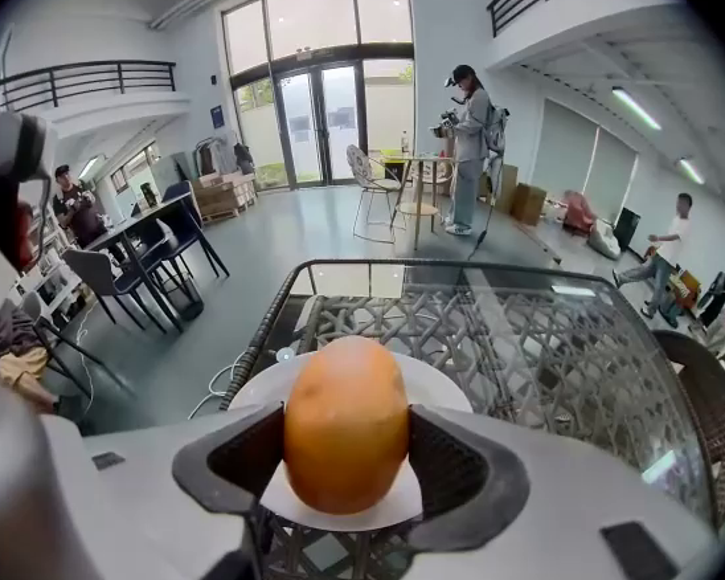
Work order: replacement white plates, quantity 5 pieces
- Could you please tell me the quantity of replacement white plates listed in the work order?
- 5 pieces
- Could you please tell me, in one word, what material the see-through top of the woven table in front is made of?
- Glass
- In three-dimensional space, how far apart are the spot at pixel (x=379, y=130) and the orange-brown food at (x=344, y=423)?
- Measured point to point, the spot at pixel (x=379, y=130) and the orange-brown food at (x=344, y=423) are 4.38 metres apart.
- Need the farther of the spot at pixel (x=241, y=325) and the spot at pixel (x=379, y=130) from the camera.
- Out of the spot at pixel (x=241, y=325) and the spot at pixel (x=379, y=130), the one further from the camera is the spot at pixel (x=379, y=130).
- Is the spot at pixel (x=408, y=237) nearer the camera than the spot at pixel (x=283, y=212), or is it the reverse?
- For the spot at pixel (x=408, y=237) versus the spot at pixel (x=283, y=212), closer to the camera is the spot at pixel (x=408, y=237).
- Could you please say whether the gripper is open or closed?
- The gripper is closed around an orange, rounded object.
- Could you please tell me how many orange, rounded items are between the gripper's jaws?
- Just one
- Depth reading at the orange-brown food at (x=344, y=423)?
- Along the camera's viewing axis, the orange-brown food at (x=344, y=423) is 0.07 metres out.
